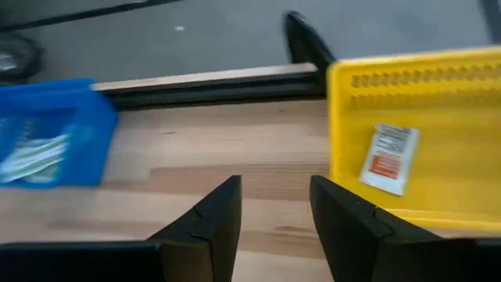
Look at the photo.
Relative to the white-and-orange packet near <388, 159>, how far left/right, up/down and forward/back is the blue bin near <47, 128>, using the camera's directions?
left 37.8 centimeters / up 3.1 centimeters / forward 12.1 centimeters
in terms of distance from the camera, is the yellow bin near <458, 157> farther or closer than the blue bin near <47, 128>?
closer
in the photo, which way should the gripper shift sideways to get out of the way of the yellow bin near <458, 157>?
left
